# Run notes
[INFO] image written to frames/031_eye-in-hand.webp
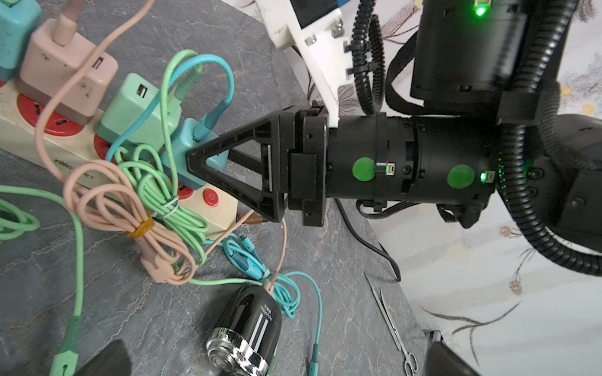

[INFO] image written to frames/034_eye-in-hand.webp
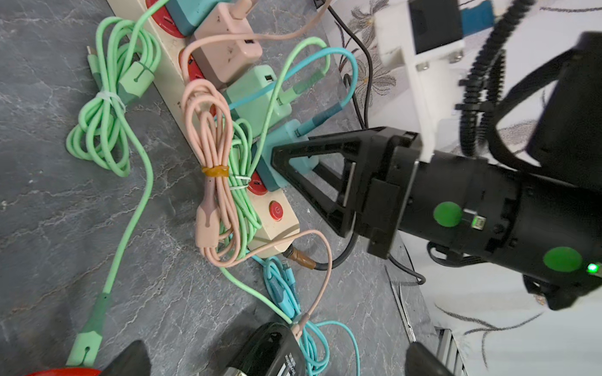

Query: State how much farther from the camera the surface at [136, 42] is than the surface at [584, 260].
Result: Approximately 3.5 cm
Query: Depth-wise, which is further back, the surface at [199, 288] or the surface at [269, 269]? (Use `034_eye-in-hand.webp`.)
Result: The surface at [269, 269]
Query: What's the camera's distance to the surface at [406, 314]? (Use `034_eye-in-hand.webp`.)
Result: Approximately 47.9 cm
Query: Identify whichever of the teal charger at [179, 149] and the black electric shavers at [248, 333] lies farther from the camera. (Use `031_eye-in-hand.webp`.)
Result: The black electric shavers
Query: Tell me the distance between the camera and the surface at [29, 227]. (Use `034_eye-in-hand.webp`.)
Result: Approximately 13.6 cm
